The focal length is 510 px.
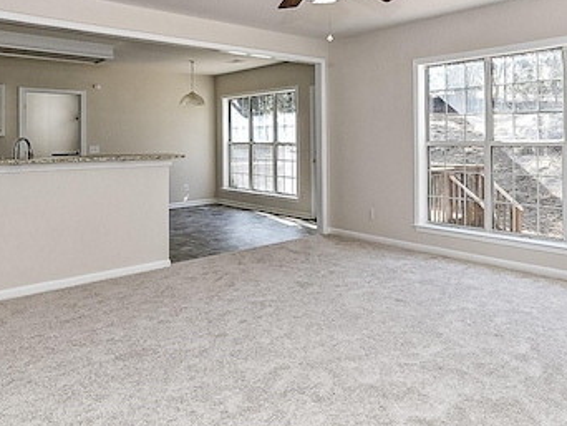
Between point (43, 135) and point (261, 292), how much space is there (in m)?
5.51

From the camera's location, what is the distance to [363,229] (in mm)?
6030

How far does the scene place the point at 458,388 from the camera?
2.46 meters

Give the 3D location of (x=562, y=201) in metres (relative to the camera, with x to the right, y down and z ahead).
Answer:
(2.42, -0.09, 4.07)

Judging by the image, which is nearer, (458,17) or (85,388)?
(85,388)

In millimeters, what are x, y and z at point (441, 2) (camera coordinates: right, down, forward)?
(1429, -1907, 4237)

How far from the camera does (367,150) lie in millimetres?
5815

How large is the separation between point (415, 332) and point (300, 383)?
2.95ft

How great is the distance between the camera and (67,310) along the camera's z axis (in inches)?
161

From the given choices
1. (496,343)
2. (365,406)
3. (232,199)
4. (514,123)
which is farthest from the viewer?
(232,199)

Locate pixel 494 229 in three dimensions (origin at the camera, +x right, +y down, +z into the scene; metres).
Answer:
(2.05, 0.17, 4.68)

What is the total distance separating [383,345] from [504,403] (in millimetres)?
843

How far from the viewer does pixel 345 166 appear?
615 cm

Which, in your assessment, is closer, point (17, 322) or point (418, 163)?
point (17, 322)

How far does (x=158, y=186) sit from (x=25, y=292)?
1393 millimetres

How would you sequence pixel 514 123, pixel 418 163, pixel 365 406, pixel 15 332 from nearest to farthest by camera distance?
pixel 365 406
pixel 15 332
pixel 514 123
pixel 418 163

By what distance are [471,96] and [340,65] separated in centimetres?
187

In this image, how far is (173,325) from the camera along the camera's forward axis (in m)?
3.61

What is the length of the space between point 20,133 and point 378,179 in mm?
5351

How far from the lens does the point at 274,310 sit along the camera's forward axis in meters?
3.76

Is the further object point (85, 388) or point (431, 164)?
point (431, 164)

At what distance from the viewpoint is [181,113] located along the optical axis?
31.2 feet

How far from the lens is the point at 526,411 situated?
221 centimetres
